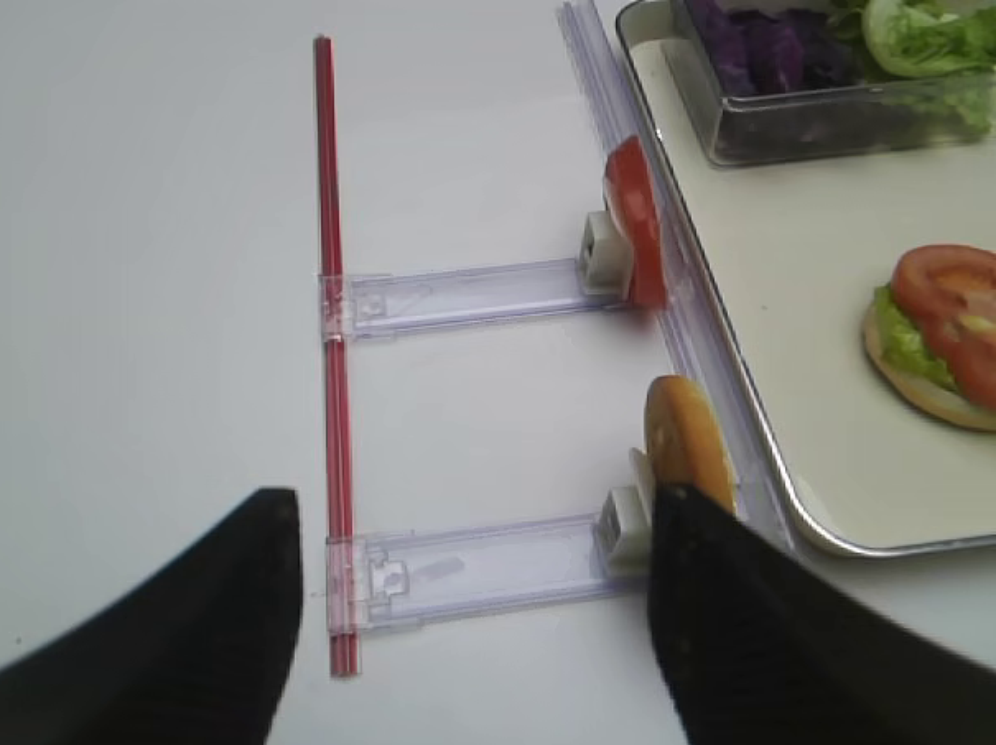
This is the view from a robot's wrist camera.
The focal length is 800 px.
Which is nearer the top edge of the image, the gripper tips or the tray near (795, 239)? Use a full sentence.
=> The tray near (795, 239) is closer to the top edge than the gripper tips.
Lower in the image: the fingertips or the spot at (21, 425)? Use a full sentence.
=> In the image, the fingertips appear lower than the spot at (21, 425).
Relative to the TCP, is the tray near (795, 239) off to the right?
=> yes
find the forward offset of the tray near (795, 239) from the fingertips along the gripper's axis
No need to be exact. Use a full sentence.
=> Measured along the approach axis, the fingertips are short of the tray near (795, 239) by 32 centimetres.
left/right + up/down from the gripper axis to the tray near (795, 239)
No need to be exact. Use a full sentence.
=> In gripper coordinates, pointing the fingers straight at the tray near (795, 239) calls for a shift of 17 centimetres to the right and 3 centimetres down.
